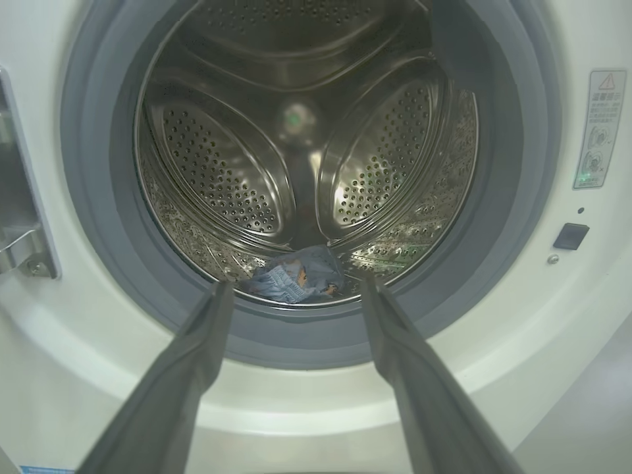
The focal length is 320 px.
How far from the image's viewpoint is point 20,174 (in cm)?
18.9

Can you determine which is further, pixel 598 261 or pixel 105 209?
pixel 598 261

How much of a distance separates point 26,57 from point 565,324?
0.432 metres

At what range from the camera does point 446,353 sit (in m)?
0.312

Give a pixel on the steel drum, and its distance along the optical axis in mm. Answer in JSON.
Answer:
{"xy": [214, 164], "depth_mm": 558}

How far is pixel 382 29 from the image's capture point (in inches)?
18.94

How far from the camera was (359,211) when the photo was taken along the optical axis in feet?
2.046

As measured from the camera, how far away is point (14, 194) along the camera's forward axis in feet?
0.631

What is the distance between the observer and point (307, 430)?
324 millimetres

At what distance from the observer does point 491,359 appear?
0.310 m

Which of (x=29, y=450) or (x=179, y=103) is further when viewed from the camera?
(x=179, y=103)

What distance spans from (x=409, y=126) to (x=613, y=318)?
0.393m

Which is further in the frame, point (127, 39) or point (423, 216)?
point (423, 216)

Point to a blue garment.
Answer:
[295, 278]

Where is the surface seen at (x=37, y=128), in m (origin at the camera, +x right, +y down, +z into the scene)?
(-0.164, -0.065, 0.183)

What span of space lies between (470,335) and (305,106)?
1.343 ft

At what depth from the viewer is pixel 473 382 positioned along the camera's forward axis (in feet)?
1.032

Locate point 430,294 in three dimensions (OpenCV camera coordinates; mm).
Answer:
(105, 54, 296)

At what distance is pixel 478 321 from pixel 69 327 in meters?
0.354
